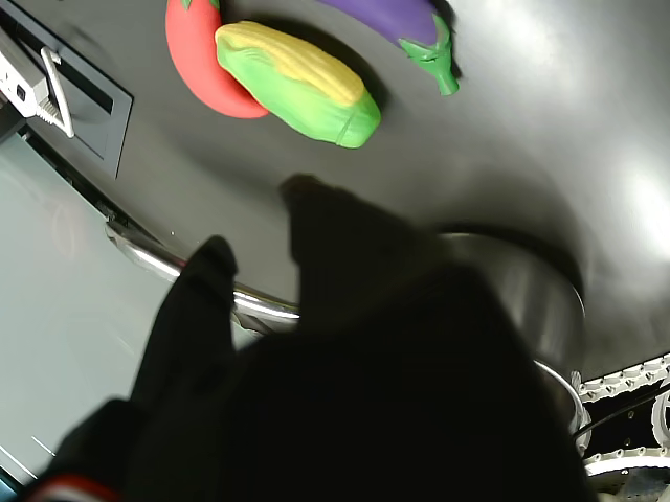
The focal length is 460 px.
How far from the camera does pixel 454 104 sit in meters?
0.254

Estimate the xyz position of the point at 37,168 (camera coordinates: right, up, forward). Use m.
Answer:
(-0.416, 0.124, 0.532)

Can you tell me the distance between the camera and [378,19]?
0.680ft

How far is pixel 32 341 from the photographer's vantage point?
47.4 centimetres

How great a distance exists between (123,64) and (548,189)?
0.364 meters

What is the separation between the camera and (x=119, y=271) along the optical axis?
22.10 inches

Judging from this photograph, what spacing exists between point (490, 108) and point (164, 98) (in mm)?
270

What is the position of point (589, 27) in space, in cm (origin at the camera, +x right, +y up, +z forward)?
(14.0, 12.0, 17.5)

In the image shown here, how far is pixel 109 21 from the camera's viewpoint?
0.312 metres

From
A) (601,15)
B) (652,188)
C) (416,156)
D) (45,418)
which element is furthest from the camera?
(45,418)

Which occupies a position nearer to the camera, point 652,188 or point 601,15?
point 601,15

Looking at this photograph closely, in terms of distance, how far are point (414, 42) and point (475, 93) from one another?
0.175ft

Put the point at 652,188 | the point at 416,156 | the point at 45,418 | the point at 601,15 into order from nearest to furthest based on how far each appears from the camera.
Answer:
the point at 601,15, the point at 652,188, the point at 416,156, the point at 45,418

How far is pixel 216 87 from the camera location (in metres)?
0.288

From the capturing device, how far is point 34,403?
0.450 metres

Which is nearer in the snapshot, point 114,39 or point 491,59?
point 491,59

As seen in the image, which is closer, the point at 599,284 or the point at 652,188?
the point at 652,188

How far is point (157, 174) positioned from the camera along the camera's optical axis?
1.473ft

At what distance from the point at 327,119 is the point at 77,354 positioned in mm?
456

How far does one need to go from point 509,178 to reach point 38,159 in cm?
60.7

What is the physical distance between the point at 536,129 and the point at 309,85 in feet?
0.453

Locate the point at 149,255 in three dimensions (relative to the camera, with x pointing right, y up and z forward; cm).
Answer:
(-13.9, -0.1, 33.9)

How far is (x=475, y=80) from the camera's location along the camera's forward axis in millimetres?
235
